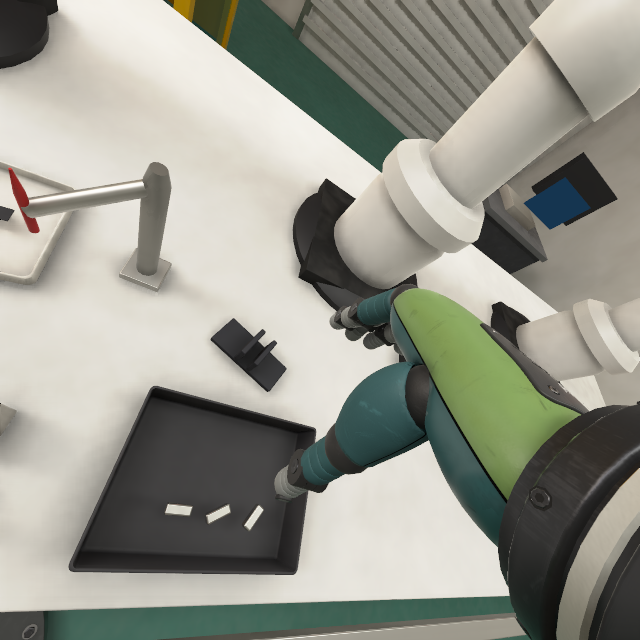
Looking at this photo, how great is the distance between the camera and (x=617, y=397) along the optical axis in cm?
211.7

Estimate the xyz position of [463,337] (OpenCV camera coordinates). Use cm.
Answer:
(4.8, 0.6, 9.3)

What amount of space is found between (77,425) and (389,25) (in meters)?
3.824

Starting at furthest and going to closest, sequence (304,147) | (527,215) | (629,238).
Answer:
(629,238)
(527,215)
(304,147)

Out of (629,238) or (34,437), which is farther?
(629,238)

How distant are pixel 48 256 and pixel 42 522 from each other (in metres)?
0.292

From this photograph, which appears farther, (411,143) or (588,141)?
(588,141)

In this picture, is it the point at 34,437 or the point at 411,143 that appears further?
the point at 411,143

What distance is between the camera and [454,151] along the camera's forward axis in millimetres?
437

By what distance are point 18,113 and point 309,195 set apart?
494 mm

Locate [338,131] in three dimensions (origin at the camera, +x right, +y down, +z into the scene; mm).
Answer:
(167, -1705, 2523)

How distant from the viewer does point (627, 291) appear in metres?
2.305

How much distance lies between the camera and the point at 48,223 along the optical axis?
35.9cm

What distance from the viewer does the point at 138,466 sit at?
31.8 cm

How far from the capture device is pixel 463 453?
0.071 meters

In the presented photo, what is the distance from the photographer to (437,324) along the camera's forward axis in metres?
0.102

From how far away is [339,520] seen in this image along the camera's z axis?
0.422 meters

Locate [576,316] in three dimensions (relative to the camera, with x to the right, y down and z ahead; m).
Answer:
(0.746, -0.010, 0.811)

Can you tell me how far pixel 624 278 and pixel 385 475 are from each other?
314.1 cm

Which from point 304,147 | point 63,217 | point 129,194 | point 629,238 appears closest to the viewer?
point 129,194

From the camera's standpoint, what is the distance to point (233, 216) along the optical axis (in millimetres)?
532

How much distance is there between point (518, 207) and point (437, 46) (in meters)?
1.967

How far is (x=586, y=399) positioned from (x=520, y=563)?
1588mm
